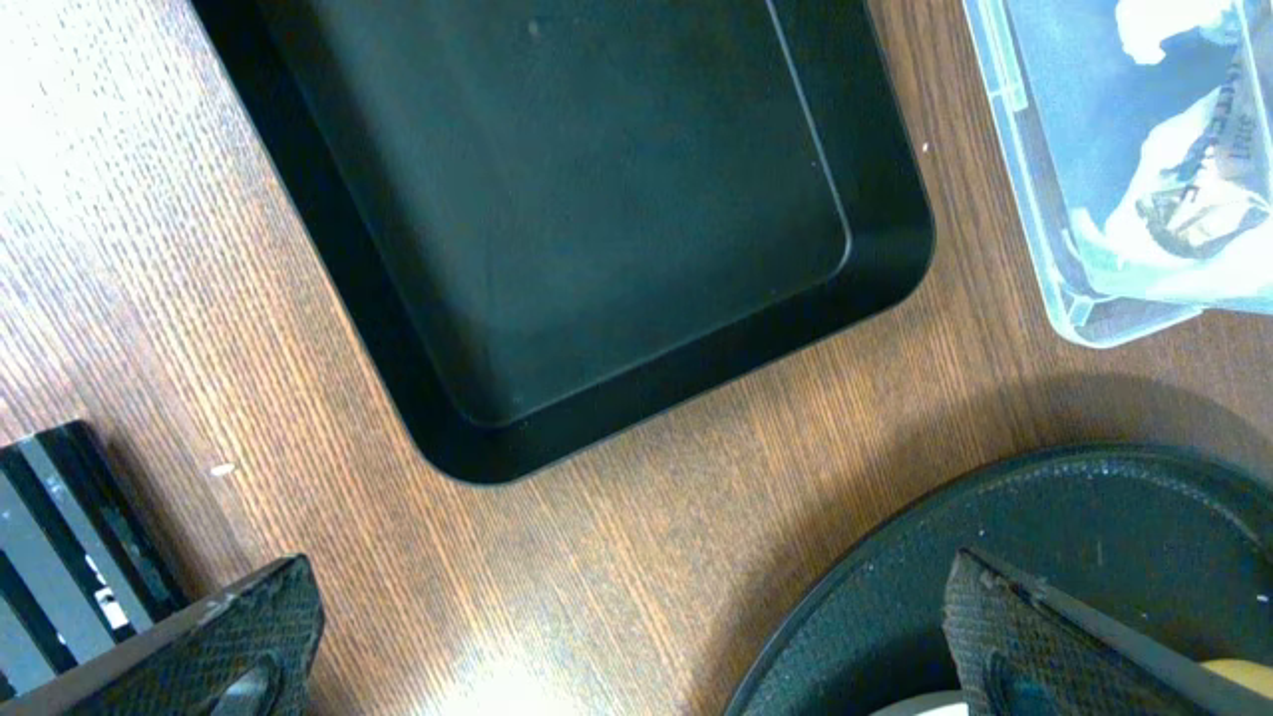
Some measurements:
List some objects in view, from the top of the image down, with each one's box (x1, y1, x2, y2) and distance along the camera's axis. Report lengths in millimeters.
1. black rectangular tray: [195, 0, 933, 483]; 236 mm
2. clear plastic container: [965, 0, 1273, 348]; 245 mm
3. round black tray: [726, 446, 1273, 714]; 307 mm

